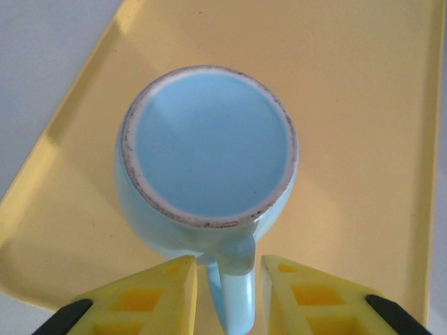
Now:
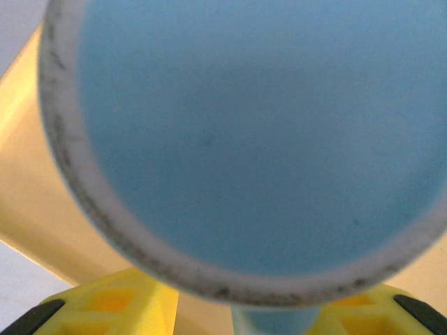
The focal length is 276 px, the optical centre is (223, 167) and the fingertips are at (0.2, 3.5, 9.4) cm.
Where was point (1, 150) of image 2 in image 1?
[16, 231]
